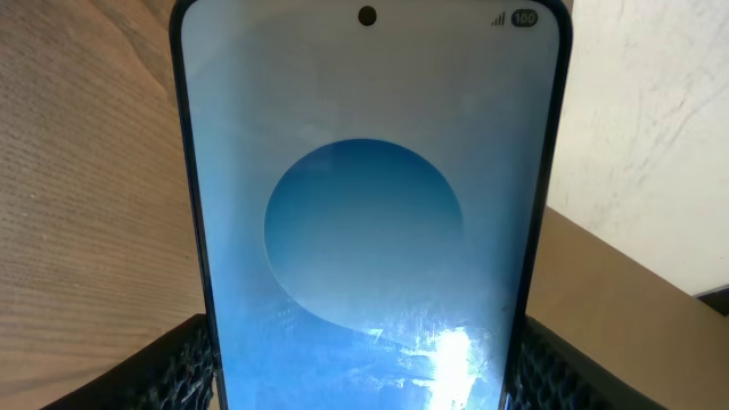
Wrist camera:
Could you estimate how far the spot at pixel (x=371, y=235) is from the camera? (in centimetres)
around 8.1 centimetres
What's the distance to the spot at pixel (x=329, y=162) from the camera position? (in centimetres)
around 7.6 centimetres
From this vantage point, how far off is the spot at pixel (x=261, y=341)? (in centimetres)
around 9.0 centimetres
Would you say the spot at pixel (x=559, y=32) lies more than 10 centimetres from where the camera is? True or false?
false
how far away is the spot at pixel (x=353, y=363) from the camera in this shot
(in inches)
around 3.6 inches
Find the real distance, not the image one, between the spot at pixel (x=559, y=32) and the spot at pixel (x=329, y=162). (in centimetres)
around 4.9 centimetres
